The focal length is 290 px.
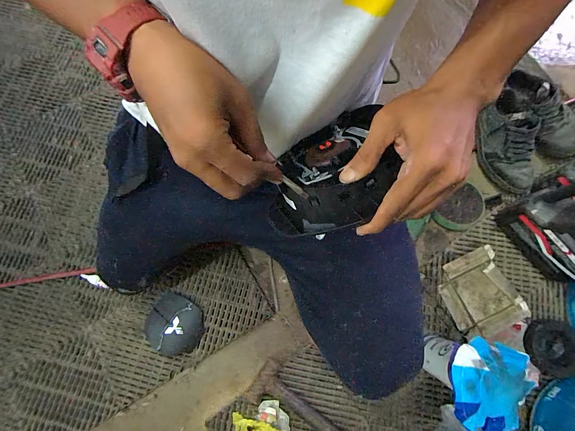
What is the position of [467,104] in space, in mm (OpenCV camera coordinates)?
(162, -100, 256)

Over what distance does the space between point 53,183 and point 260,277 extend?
611 mm

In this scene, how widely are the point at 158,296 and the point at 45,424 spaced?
361 mm

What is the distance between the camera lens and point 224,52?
0.23m

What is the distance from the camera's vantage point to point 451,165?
0.24 metres

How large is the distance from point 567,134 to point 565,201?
27.2 cm

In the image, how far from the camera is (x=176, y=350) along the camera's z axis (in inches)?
26.35

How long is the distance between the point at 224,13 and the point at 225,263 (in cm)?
58.6

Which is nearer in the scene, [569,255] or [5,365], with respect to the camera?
[569,255]

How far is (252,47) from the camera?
242 mm

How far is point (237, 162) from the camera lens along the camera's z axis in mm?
232

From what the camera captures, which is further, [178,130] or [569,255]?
[569,255]

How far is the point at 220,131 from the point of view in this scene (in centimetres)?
22.0

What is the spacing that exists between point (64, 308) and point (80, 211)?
24.5 cm

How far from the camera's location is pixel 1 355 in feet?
2.21

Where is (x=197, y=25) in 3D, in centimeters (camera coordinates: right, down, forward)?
(-6.7, -14.1, 21.2)

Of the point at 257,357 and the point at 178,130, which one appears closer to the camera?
the point at 178,130

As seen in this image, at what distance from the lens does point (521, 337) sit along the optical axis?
66.3cm

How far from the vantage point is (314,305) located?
15.60 inches

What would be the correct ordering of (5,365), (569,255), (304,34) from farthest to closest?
(5,365)
(569,255)
(304,34)

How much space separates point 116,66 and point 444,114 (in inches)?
11.00

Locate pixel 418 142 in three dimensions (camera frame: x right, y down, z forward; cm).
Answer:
(11.2, -6.2, 24.4)

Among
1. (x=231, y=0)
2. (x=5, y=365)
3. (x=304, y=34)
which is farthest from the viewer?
(x=5, y=365)
